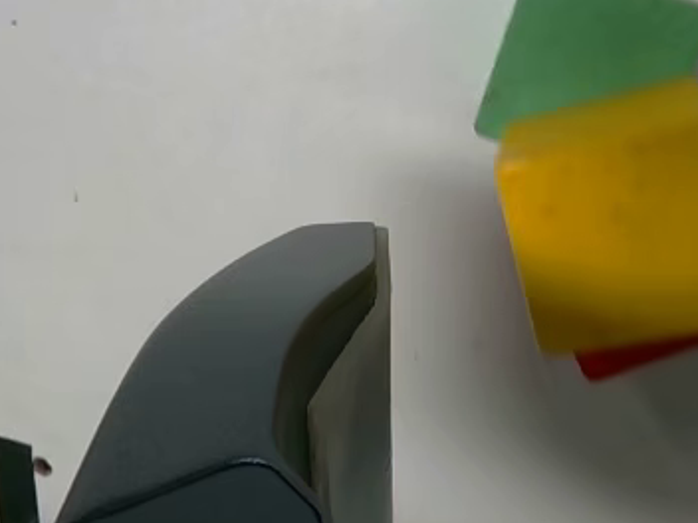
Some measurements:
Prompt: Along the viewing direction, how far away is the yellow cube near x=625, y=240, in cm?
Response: 16.4 centimeters, roughly.

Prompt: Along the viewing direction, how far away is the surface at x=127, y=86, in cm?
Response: 23.9 centimeters, roughly.

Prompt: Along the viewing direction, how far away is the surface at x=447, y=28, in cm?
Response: 21.0 centimeters, roughly.

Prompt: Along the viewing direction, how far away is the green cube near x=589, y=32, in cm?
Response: 19.9 centimeters, roughly.

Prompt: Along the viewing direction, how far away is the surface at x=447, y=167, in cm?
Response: 22.3 centimeters, roughly.

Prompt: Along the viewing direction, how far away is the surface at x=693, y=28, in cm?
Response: 19.3 centimeters, roughly.

